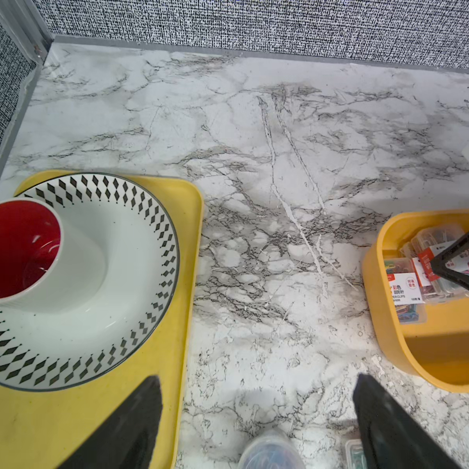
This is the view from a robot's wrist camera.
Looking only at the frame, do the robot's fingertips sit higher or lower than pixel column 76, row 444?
higher
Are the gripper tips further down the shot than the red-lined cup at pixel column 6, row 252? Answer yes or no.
yes
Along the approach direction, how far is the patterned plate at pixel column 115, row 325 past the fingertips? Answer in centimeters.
13.7 centimeters
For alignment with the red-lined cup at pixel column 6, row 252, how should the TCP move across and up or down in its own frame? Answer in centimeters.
22.1 centimeters to the left, then 2.7 centimeters down
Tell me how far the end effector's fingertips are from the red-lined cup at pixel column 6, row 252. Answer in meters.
0.264 meters
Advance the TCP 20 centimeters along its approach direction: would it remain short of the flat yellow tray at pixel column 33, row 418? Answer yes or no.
no
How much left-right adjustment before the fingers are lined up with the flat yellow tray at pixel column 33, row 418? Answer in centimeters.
20.3 centimeters to the left
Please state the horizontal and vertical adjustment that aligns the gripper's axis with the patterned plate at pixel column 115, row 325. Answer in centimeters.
14.1 centimeters to the left, then 10.4 centimeters down
